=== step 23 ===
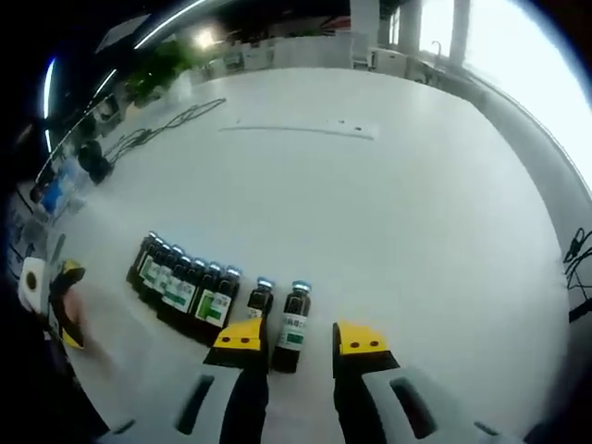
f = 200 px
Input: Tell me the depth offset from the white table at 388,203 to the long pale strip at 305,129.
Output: approx. 9.8 centimetres
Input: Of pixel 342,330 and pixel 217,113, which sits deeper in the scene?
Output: pixel 217,113
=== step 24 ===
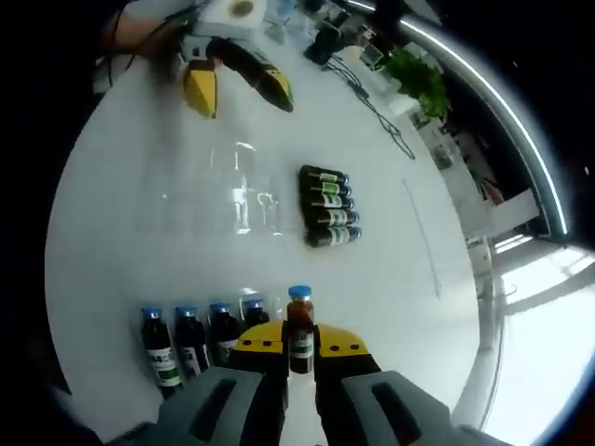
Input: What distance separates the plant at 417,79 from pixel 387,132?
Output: approx. 35.7 centimetres
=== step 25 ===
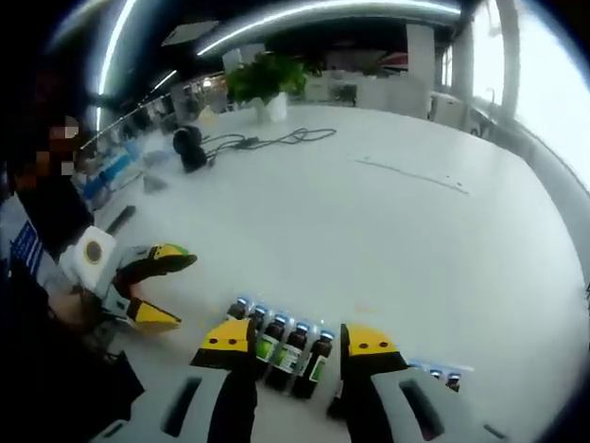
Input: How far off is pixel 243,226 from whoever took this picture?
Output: approx. 31.7 centimetres
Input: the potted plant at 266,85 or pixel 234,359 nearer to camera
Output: pixel 234,359
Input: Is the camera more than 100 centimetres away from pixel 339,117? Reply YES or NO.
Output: NO
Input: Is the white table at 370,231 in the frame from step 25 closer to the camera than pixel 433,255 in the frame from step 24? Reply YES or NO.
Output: YES
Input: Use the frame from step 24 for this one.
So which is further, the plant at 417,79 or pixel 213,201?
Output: the plant at 417,79
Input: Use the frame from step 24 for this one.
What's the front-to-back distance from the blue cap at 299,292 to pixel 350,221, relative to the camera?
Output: approx. 11.2 centimetres
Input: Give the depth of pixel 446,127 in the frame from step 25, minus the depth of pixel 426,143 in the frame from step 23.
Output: 36.9 centimetres
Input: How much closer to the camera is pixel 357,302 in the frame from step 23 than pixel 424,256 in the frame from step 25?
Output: 8.0 centimetres
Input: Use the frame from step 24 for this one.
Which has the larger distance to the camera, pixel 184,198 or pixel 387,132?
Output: pixel 387,132
